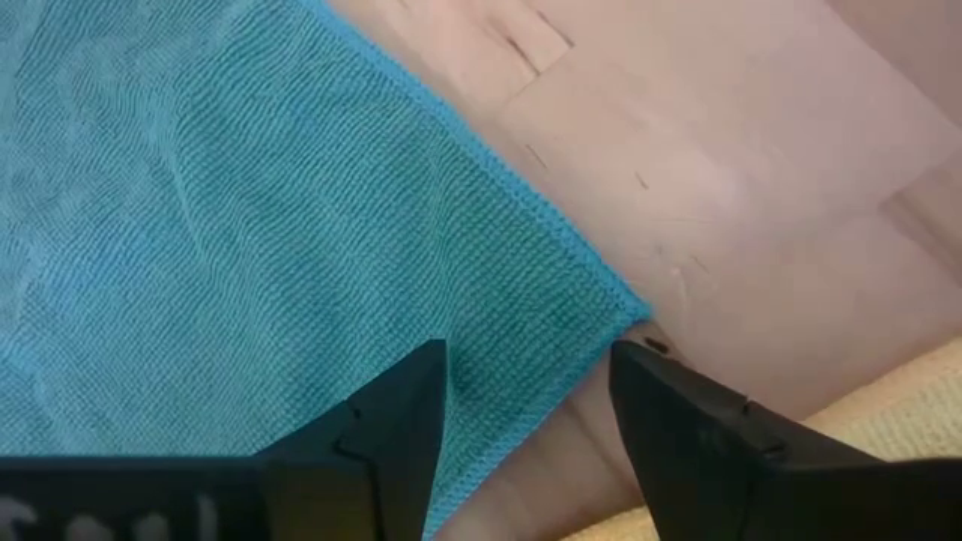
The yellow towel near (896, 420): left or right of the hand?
Right, as far as I can tell.
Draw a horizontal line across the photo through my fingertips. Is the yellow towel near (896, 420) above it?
No.
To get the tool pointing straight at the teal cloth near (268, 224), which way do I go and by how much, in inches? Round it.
That's 3 inches to the left and 1 inch up.
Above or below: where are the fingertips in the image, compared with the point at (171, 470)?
In the image, the fingertips are above the point at (171, 470).
